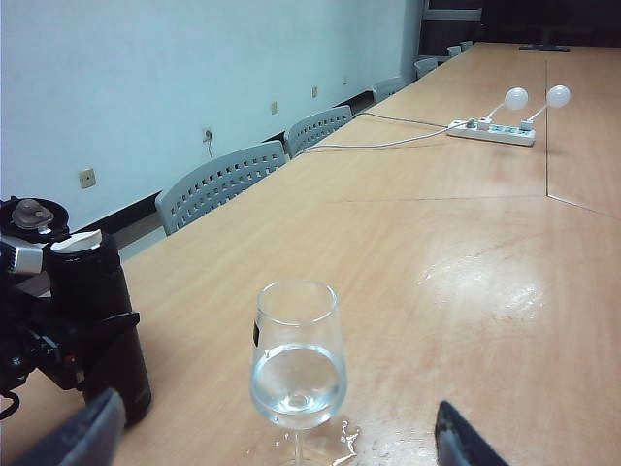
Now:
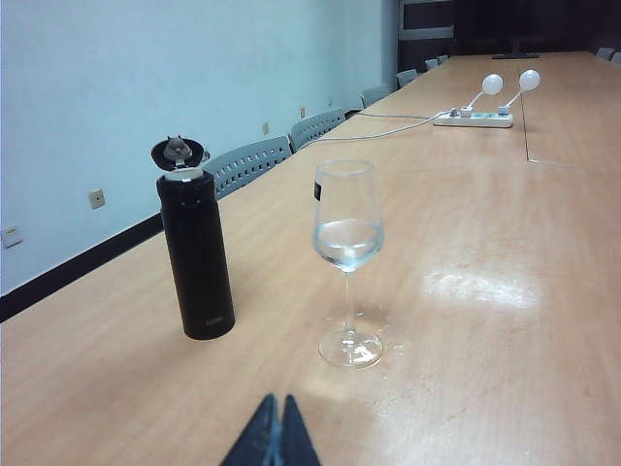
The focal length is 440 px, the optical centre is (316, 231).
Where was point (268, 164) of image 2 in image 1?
[259, 172]
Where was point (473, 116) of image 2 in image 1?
[491, 130]
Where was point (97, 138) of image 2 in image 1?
[90, 114]
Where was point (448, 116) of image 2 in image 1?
[464, 128]
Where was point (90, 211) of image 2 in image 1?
[80, 190]
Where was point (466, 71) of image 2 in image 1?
[489, 63]
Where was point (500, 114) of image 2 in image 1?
[521, 129]
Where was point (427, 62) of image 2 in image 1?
[449, 49]
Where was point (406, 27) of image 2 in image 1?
[431, 6]
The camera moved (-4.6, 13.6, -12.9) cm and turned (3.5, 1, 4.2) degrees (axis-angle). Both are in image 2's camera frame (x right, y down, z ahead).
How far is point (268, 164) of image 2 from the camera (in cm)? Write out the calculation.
Match in image 1: (259, 172)
Lens distortion: small
Corrected for the turn = (259, 172) rotated by (-3.5, -1, -4.2) degrees = (248, 204)
Shift in y = 204 - 164 = 40 px
Pixels from centre = 204 - 231 = -27 px
Depth = (focal length * move down - pixels from centre * move ahead) / shift = (440 * 13.6 - (-27) * (-12.9)) / 40 = (5984 - 348.3) / 40 = 5635.7 / 40 = 140.9 cm
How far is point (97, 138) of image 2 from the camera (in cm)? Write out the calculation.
Match in image 1: (90, 114)
Lens distortion: small
Corrected for the turn = (90, 114) rotated by (-3.5, -1, -4.2) degrees = (76, 158)
Shift in x = 76 - 97 = -21 px
Pixels from centre = 76 - 316 = -240 px
Depth = (focal length * move right - pixels from centre * move ahead) / shift = (440 * (-4.6) - (-240) * (-12.9)) / (-21) = (-2024 - 3096) / (-21) = -5120 / (-21) = 243.8 cm
